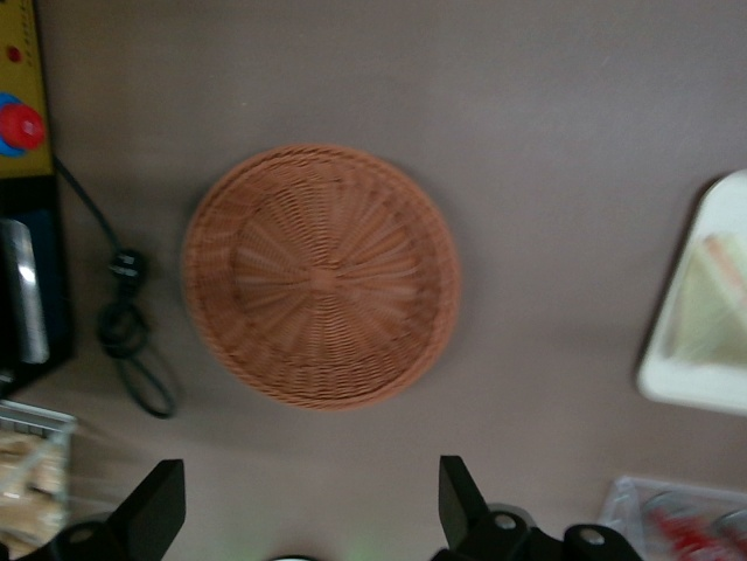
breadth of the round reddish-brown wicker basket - 293 mm
